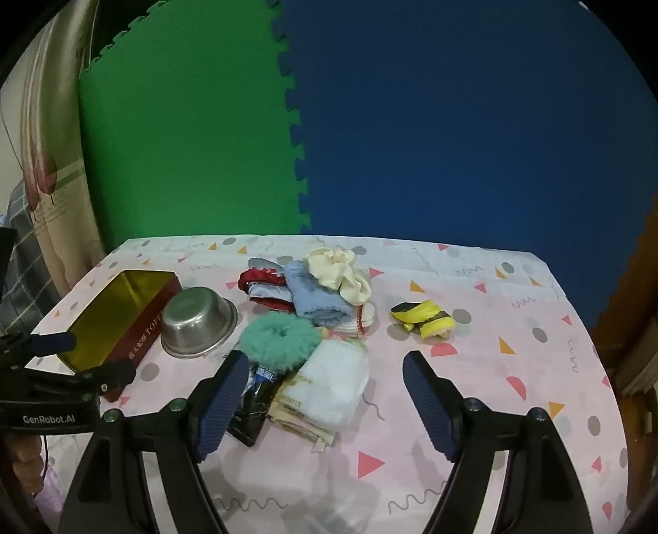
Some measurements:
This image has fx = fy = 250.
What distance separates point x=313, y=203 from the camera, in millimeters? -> 507 mm.
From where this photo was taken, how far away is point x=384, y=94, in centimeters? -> 34.2 cm.
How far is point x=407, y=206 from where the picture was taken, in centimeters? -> 46.3 cm.
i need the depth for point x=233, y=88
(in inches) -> 14.6 in.
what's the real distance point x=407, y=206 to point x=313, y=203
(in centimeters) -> 19.1 cm.
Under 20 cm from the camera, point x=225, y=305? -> No.
